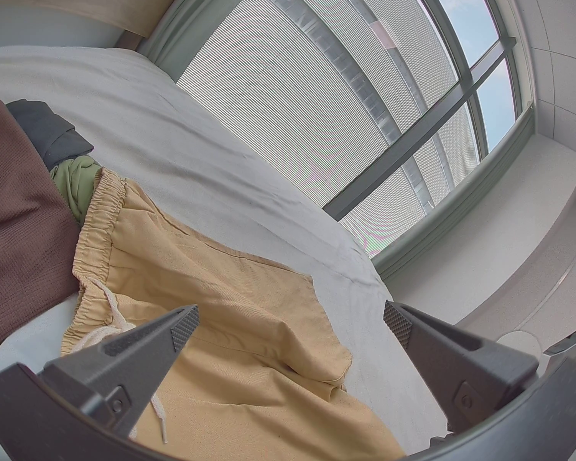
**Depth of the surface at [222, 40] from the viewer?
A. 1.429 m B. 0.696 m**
B

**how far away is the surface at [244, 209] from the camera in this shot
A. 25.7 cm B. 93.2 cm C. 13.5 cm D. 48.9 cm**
D

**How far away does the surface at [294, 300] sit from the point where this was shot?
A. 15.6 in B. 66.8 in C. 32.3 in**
A

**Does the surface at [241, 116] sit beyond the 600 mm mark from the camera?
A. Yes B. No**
A

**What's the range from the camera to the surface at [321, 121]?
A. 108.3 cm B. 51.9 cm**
A

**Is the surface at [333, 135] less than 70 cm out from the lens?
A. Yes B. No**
B

